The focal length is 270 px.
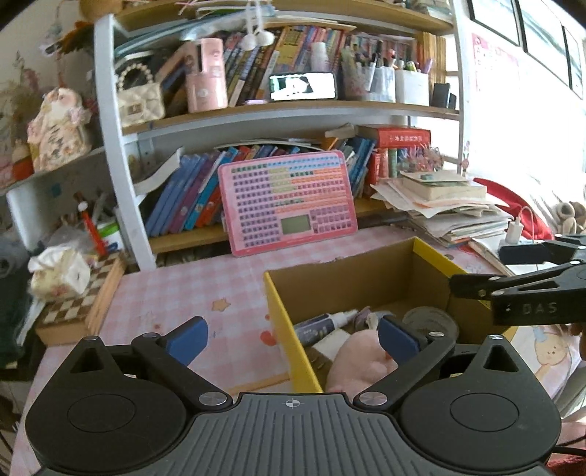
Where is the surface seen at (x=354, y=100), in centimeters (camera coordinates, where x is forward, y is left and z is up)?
(58.9, -15.0, 37.6)

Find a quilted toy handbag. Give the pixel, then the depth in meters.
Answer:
(138, 98), 0.435 meters

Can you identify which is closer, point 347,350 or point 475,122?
point 347,350

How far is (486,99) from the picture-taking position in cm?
95.5

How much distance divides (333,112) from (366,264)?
50.0cm

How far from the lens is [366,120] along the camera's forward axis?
2.696ft

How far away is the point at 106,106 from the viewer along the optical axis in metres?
0.399

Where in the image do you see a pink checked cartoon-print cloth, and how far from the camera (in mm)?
[190, 292], 502 mm

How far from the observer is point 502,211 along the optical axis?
570mm

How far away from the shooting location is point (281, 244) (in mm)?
631

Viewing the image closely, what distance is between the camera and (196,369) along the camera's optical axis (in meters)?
0.340

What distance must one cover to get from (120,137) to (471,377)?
0.625 m

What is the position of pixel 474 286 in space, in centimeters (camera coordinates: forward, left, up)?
(15.7, -12.4, -2.3)

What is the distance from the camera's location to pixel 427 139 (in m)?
0.763

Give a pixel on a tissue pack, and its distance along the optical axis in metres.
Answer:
[60, 272], 0.379 metres

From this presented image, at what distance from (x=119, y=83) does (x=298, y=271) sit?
54.7cm

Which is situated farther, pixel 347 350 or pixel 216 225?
pixel 216 225

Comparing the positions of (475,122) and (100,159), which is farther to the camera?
(475,122)

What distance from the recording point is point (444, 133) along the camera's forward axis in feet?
2.894

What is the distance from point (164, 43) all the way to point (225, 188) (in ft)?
1.236
